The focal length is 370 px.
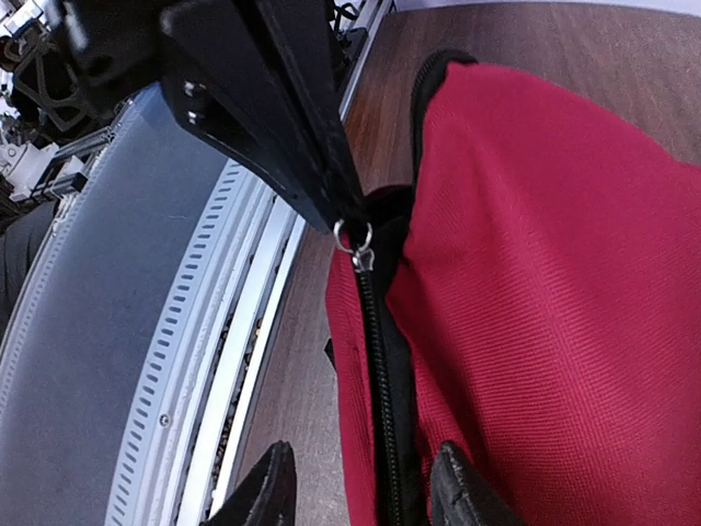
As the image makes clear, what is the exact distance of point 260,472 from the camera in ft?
0.24

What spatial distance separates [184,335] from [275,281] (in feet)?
0.32

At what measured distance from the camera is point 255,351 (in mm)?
268

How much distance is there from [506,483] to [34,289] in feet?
2.23

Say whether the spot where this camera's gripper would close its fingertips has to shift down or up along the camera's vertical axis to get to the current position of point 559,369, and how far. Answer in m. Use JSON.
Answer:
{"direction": "up", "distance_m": 0.026}

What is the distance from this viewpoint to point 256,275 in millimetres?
301

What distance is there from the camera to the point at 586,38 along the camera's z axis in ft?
1.02

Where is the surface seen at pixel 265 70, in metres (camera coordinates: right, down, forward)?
(-0.024, -0.050, 0.088)

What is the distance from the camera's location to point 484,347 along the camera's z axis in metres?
0.10

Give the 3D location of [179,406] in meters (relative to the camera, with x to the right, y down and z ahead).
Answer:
(-0.144, 0.118, 0.264)

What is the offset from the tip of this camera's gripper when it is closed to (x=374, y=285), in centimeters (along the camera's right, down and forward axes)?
(0.4, -4.7, 1.9)

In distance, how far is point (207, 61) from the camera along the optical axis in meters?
0.08

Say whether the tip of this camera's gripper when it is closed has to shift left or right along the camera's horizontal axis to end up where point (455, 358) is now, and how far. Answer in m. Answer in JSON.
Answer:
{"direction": "right", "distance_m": 0.027}

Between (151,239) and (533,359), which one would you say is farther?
(151,239)

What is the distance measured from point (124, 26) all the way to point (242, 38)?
0.03 metres

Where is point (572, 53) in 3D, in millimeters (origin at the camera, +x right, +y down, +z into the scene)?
(231, -222, 308)

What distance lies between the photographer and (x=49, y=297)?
418 millimetres

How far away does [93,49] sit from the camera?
0.07 meters

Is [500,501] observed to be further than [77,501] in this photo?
No

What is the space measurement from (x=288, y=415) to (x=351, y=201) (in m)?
0.18

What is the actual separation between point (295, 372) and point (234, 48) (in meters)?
0.21

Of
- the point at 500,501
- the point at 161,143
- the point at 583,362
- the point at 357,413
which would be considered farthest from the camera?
the point at 161,143

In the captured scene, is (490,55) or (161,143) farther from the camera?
(161,143)

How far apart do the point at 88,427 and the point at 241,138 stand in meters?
0.35

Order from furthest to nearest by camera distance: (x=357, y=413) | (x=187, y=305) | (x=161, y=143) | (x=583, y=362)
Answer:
1. (x=161, y=143)
2. (x=187, y=305)
3. (x=357, y=413)
4. (x=583, y=362)

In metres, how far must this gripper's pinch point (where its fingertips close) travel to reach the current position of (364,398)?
0.02

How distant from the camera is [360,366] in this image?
0.10 meters
